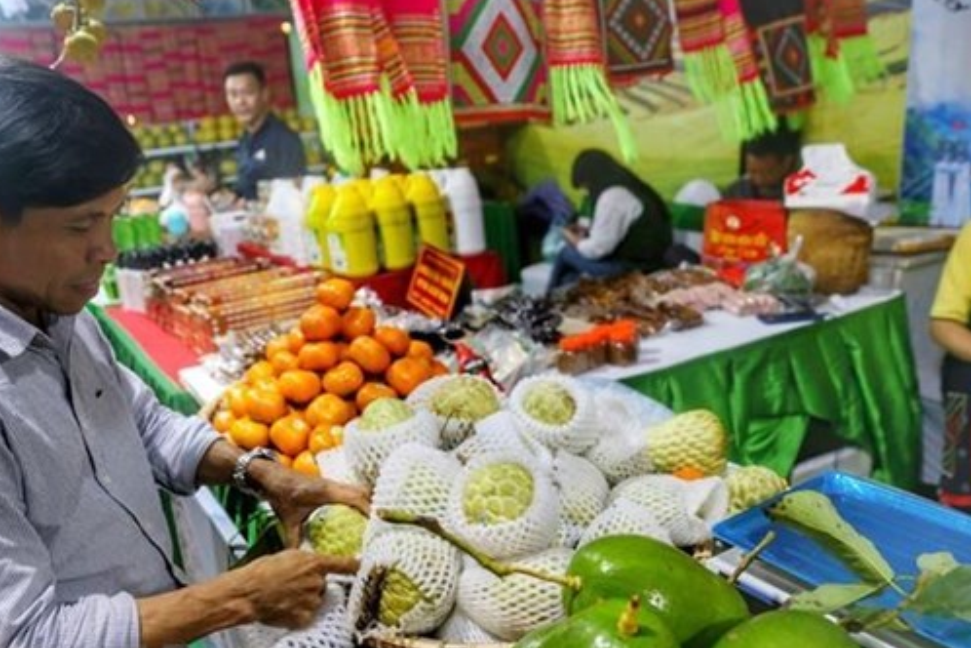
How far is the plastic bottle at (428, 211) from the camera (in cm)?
288.7
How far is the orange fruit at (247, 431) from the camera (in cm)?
192.2
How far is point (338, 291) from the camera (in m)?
2.164
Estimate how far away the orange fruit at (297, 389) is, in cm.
198.1
